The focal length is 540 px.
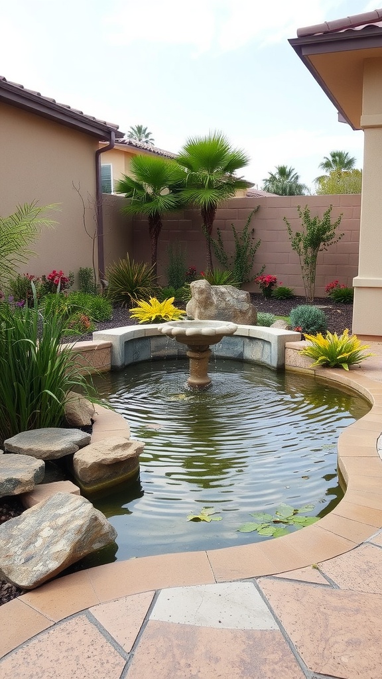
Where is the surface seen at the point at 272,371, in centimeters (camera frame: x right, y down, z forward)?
(102, 40, 675)

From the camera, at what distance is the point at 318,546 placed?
95.7 inches

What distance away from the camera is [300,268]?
1247cm

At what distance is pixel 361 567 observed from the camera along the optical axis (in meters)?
2.25

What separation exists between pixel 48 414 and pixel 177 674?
240 cm

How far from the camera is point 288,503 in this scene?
320cm

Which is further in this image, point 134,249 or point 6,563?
point 134,249

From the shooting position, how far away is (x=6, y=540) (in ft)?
7.91

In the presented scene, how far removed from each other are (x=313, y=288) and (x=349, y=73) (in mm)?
4748

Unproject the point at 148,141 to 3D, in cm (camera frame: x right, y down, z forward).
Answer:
(-379, -1754, 4800)

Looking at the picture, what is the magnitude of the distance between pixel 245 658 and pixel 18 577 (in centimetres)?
99

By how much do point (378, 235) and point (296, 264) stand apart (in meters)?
4.82

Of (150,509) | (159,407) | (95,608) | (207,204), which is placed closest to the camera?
(95,608)

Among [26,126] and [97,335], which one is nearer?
[97,335]

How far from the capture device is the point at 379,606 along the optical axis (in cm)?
198

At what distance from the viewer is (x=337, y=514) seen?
2.72 meters

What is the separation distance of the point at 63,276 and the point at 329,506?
8248mm

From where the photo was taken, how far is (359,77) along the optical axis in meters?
8.12

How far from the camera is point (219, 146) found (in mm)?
11180

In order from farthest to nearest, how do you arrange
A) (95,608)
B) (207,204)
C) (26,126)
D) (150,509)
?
(207,204), (26,126), (150,509), (95,608)

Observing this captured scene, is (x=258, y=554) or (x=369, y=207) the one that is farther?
(x=369, y=207)

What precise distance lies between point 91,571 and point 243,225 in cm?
1135

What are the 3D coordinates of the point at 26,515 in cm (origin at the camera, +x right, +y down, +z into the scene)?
(-78, 83, 256)
